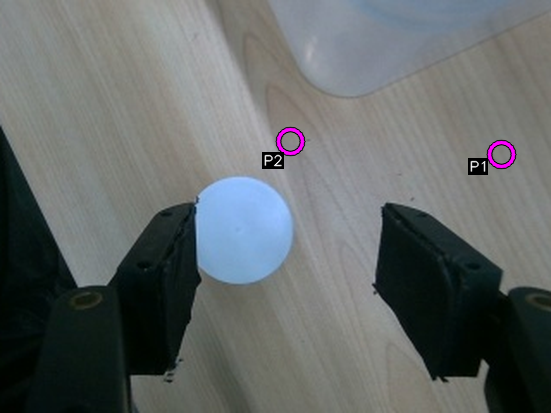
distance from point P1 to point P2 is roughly 110 mm
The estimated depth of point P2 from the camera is 192 mm.
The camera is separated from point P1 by 198 mm.
